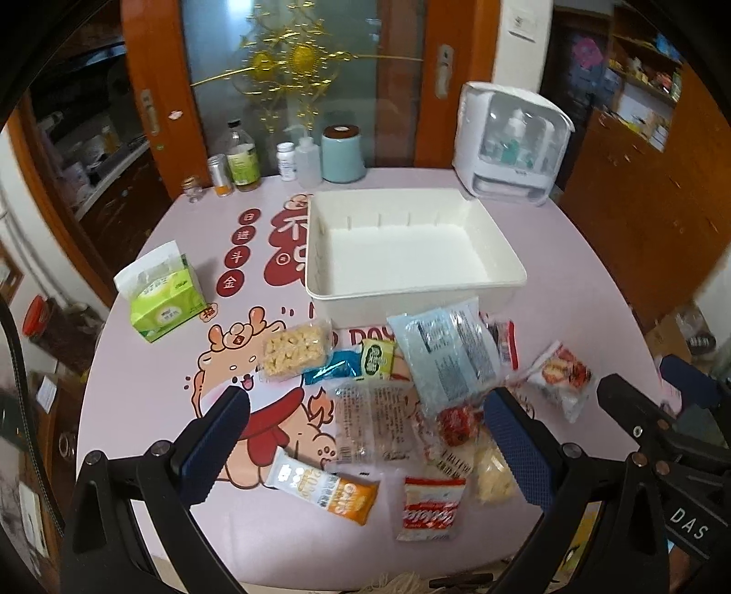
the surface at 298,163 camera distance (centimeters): 59.9
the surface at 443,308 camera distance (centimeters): 36.0
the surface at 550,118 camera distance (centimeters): 43.9
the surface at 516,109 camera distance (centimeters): 46.3
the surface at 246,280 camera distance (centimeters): 46.3
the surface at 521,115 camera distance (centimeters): 47.3
